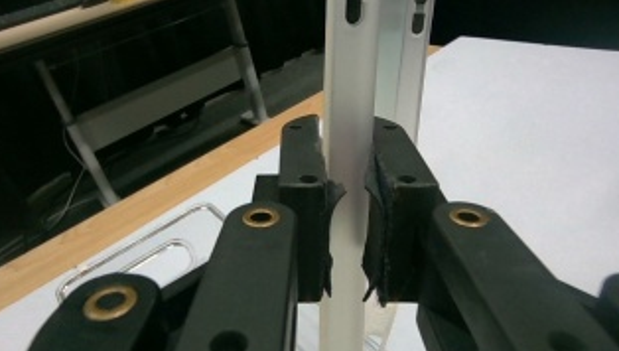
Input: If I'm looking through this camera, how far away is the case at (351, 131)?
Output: 0.095 m.
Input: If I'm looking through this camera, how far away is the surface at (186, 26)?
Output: 1.728 m.
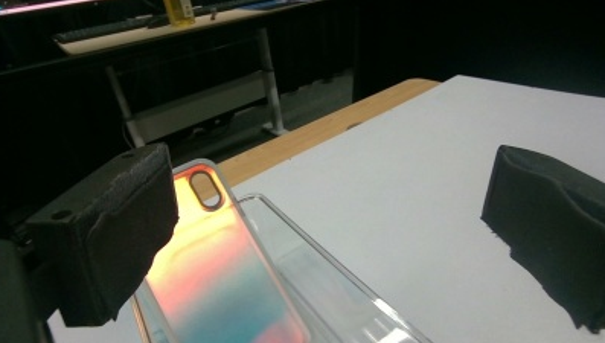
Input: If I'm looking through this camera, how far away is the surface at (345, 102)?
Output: 2.156 m.
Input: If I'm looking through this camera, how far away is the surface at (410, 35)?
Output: 1.226 m.
